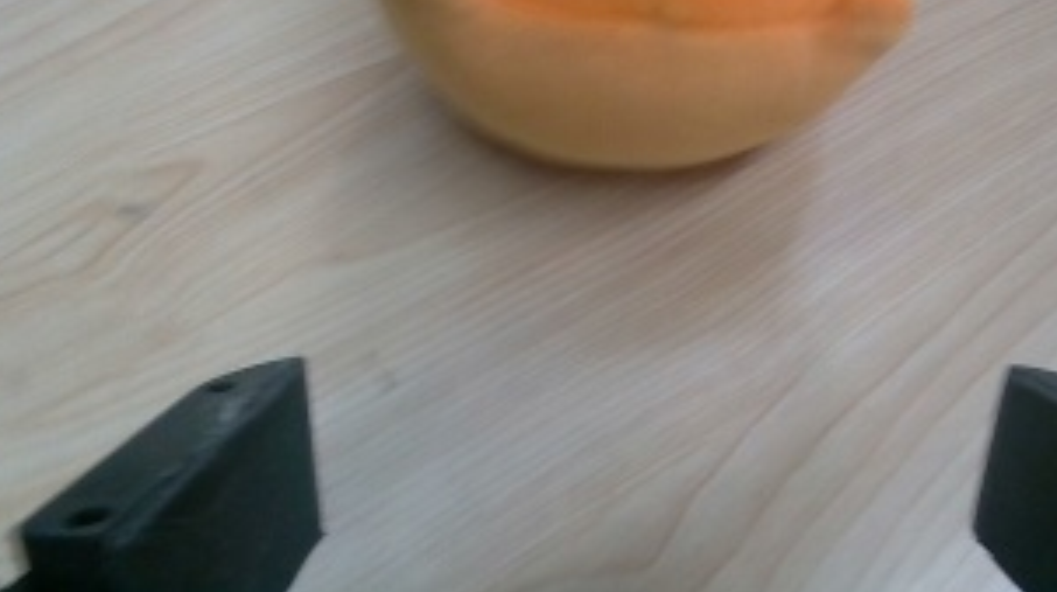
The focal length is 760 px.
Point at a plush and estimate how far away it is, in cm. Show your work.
Position in the image: (631, 61)
Endpoints: (414, 59), (876, 59)
Size in pixels = 876 - 414 = 462 px
Physical size ≈ 9.6 cm
Distance = focal length * physical size / size in pixels = 760 * 9.6 / 462 = 15.8 cm
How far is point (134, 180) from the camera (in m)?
0.208
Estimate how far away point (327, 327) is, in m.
0.190
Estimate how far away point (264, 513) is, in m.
0.085
